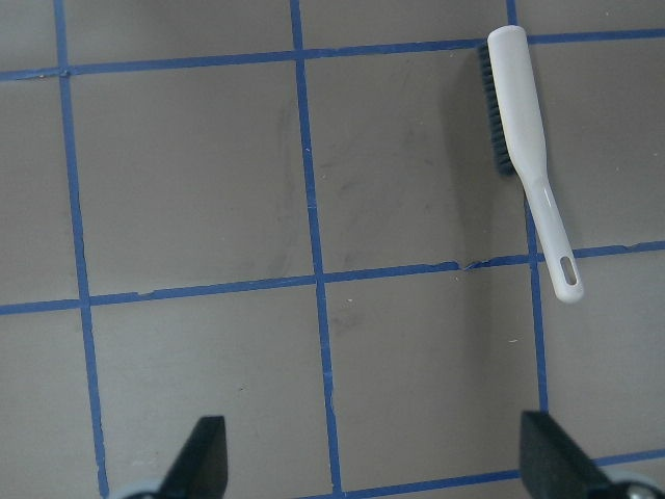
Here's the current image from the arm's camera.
[request] What's the depth of the spot at pixel (345,374) in this frame? A rough figure will do. Answer in a sentence.
[reply] The spot at pixel (345,374) appears at a camera distance of 523 mm.
[request] depth from camera for the spot at pixel (324,371)
A rough figure will do. Answer in a sentence.
[reply] The estimated depth of the spot at pixel (324,371) from the camera is 522 mm.
[request] Give the depth of the spot at pixel (592,445) relative to the camera. A rough figure will do. Answer in a sentence.
[reply] Measured from the camera, the spot at pixel (592,445) is 545 mm away.
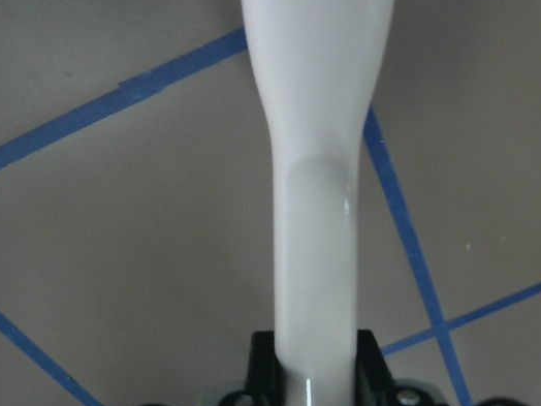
[request] What's the depth of the spot at pixel (332,243) in this frame? A rough figure will do. Answer in a sentence.
[reply] The spot at pixel (332,243) appears at a camera distance of 129 mm.
[request] depth from camera for the spot at pixel (176,32)
A rough figure will do. Answer in a sentence.
[reply] The estimated depth of the spot at pixel (176,32) from the camera is 205 mm.
[request] Give the depth of the spot at pixel (479,123) relative to the camera. A rough figure will do. Answer in a sentence.
[reply] Measured from the camera, the spot at pixel (479,123) is 246 mm away.
